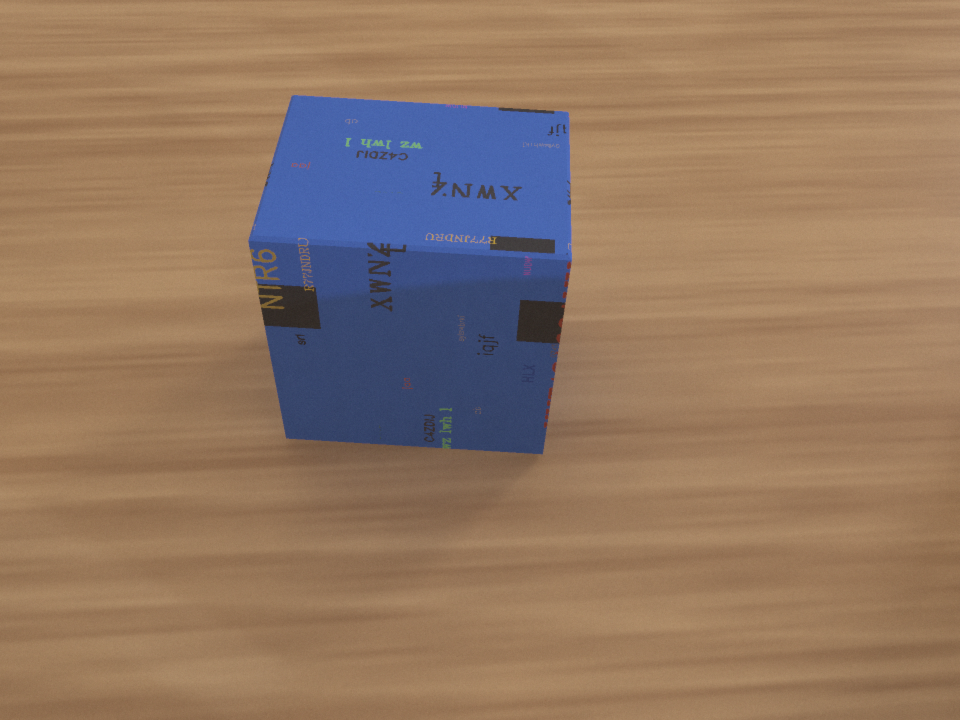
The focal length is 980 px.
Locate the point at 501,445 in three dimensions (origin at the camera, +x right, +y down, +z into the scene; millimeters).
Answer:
(5, 21, 237)

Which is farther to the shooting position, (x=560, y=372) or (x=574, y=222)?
(x=574, y=222)

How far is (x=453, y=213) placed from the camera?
0.644 ft

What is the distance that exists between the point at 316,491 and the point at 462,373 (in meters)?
0.047

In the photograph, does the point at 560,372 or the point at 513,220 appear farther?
the point at 560,372

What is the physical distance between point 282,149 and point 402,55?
0.522 feet

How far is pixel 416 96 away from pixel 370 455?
150mm

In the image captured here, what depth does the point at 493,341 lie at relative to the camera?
20.9 centimetres

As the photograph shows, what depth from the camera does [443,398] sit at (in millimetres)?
224

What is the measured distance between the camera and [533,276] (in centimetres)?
19.3

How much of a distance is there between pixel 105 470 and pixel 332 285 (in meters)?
0.080

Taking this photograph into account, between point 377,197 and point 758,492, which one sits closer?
point 377,197

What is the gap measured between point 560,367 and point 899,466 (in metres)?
0.088

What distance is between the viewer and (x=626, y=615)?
21.3 centimetres

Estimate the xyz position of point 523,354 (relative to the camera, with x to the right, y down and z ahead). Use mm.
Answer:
(9, -1, 211)

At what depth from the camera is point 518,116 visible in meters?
0.218

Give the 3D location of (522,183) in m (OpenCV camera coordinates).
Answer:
(0.009, -0.037, 0.203)

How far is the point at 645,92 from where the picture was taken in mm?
343

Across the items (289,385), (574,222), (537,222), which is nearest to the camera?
(537,222)

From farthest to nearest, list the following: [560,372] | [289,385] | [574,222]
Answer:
[574,222] > [560,372] > [289,385]

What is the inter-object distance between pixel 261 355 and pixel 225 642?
80mm

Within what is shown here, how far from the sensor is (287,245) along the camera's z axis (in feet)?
0.624

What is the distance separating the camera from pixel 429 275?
19.5 cm
